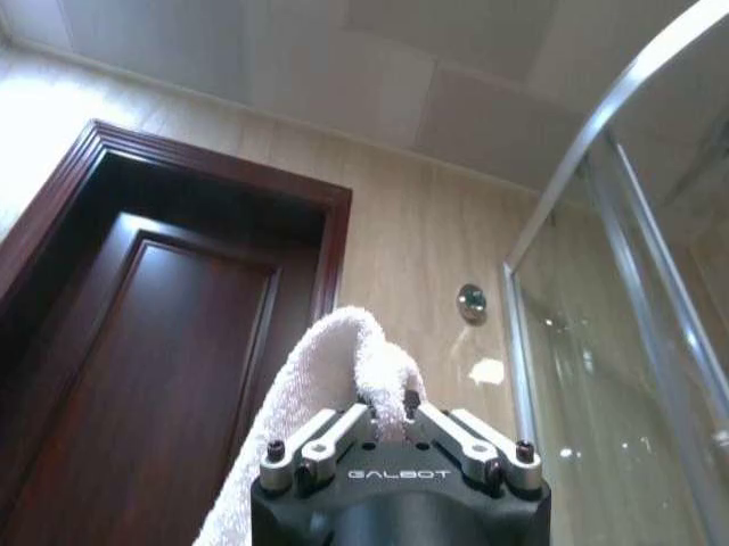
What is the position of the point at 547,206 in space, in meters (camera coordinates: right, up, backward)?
(0.480, 0.152, -0.989)

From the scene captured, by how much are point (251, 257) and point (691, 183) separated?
59.36 inches

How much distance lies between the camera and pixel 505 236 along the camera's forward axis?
1.293m

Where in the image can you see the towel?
[330, 377]

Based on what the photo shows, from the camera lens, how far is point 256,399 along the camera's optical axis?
3.140ft

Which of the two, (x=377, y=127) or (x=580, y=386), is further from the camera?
(x=377, y=127)

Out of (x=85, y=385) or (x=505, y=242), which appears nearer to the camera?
(x=85, y=385)

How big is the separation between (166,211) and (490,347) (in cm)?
103.5

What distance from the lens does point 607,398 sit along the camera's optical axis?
760 millimetres

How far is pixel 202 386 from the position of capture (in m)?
0.944

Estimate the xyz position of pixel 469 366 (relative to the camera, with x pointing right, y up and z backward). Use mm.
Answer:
(277, -176, -1014)

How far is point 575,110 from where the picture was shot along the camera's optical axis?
1.203 metres

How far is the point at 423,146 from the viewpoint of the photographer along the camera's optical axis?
52.68 inches

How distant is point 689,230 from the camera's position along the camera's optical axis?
1385mm

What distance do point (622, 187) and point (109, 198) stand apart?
4.491ft

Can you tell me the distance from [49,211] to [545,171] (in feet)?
5.038

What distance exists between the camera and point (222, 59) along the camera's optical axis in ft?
3.899

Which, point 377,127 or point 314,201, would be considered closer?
point 314,201
